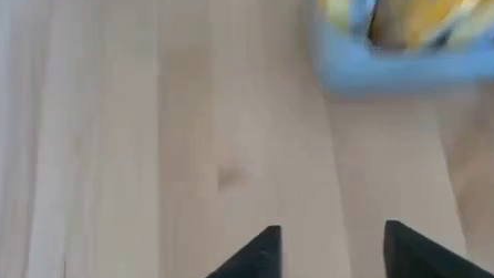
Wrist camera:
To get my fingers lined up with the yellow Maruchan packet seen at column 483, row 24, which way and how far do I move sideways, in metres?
0.120 metres to the right or so.
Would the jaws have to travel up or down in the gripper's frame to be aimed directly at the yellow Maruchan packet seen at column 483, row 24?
Move up.
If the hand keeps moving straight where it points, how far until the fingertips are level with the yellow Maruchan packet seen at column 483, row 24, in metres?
It's 0.177 metres.
